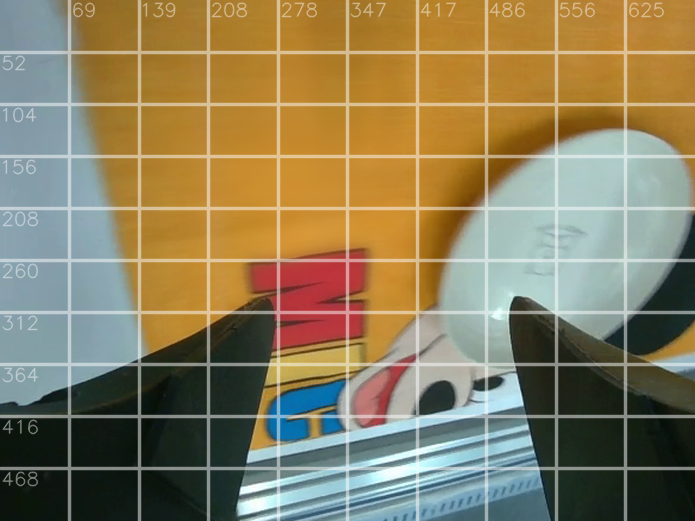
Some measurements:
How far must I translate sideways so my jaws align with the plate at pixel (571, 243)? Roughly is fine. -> right by 13 cm
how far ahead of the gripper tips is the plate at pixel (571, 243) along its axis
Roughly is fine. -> approximately 15 cm
